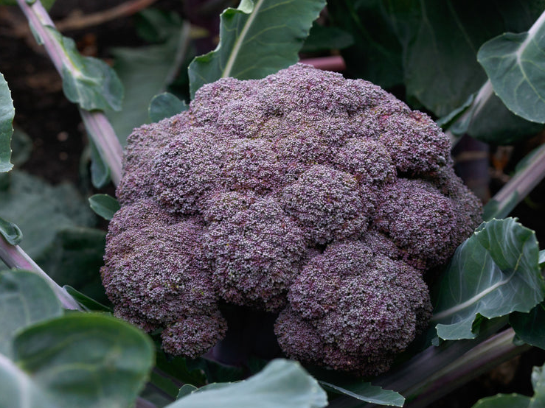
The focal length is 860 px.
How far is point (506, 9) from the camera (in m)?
0.510
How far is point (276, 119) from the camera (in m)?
0.426
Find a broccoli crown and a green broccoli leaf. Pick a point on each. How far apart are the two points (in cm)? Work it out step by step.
Broccoli crown: at (288, 218), depth ≈ 40.6 cm
Green broccoli leaf: at (489, 278), depth ≈ 39.1 cm
Gap in the image plane ≈ 9.6 cm
Depth gap = 40.6 − 39.1 = 1.5 cm
Distance = √(gap in the image plane² + depth gap²) = √(9.6² + 1.5²) = 9.7 cm
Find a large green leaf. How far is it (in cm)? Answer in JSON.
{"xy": [86, 364], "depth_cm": 29.9}
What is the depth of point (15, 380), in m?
0.300
